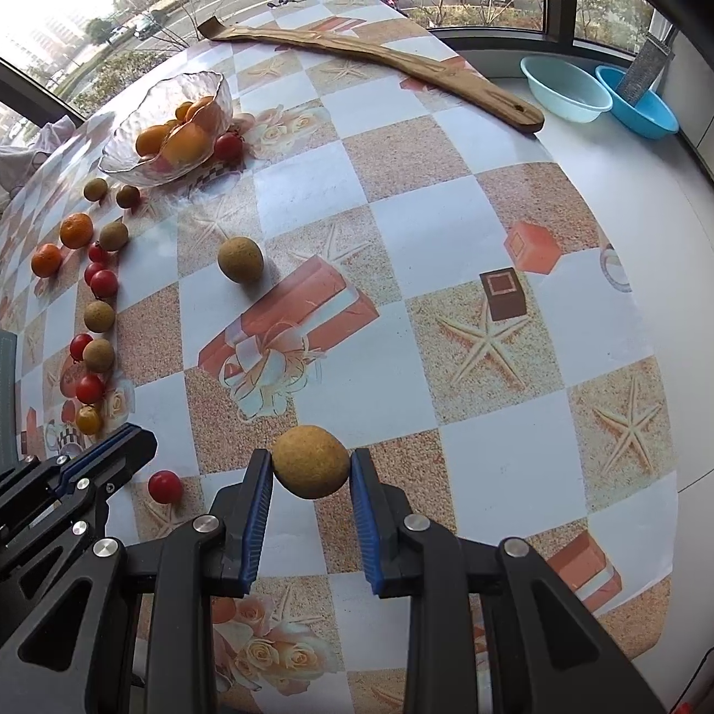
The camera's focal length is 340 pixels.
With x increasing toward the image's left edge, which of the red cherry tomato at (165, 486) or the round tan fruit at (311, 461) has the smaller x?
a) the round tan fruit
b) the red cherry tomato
a
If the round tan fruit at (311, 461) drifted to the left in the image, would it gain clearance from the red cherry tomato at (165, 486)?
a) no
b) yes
a
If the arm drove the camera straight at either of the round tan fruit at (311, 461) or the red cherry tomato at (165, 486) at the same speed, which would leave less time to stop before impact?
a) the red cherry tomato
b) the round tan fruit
b
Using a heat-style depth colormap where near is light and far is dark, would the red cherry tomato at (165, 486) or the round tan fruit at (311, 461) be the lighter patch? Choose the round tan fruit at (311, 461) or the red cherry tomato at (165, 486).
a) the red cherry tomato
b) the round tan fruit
b
